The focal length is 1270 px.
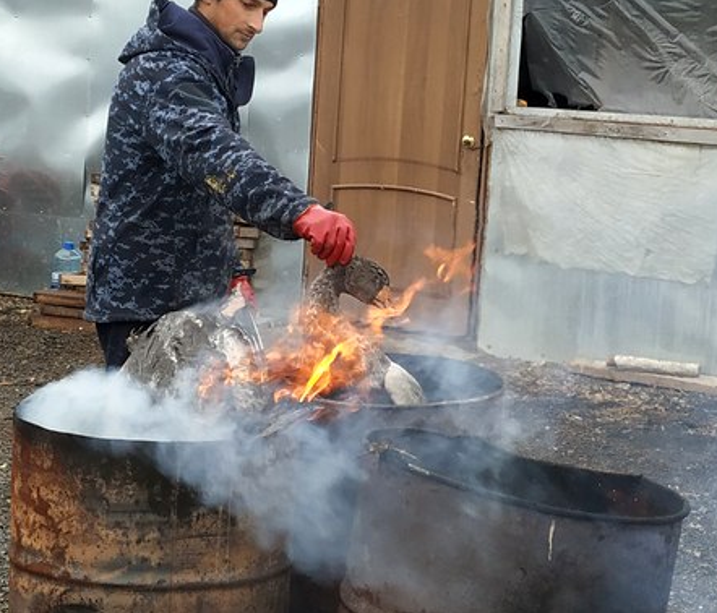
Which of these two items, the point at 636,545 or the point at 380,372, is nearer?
the point at 636,545

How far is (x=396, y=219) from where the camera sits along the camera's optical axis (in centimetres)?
932

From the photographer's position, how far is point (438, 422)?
3363 mm

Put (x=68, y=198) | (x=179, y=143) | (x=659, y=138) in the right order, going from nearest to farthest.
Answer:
(x=179, y=143), (x=659, y=138), (x=68, y=198)

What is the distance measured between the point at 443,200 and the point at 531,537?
660cm

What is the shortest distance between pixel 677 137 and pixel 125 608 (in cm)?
649

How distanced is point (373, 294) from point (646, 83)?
5.62 metres

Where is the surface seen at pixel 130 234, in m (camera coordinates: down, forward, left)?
(-0.22, 3.81, 0.68)

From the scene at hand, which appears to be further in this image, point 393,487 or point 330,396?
point 330,396

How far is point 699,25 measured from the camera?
8761mm

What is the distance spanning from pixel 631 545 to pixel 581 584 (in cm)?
14

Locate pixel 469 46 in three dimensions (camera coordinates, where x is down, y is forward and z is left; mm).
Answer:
(-1842, 9064, -786)

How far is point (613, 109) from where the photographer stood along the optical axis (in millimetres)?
8944

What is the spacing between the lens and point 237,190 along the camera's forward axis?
3.27 metres

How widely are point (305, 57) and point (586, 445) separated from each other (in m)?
3.82

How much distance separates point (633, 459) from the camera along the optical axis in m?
7.07

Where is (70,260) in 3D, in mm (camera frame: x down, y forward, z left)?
(-359, 9852, 2234)

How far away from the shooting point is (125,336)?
3914 millimetres

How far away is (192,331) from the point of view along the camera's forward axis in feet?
11.4

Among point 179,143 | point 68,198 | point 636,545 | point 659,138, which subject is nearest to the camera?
point 636,545

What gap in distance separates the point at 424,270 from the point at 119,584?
634 centimetres

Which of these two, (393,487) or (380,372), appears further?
(380,372)

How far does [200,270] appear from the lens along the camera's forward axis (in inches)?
153
